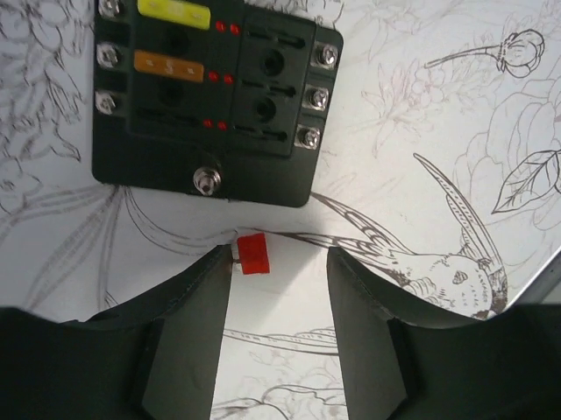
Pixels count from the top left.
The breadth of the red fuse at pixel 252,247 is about 12 millimetres.
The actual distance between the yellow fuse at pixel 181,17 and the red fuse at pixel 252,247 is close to 92 millimetres.
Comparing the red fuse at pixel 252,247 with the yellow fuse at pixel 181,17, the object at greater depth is the red fuse.
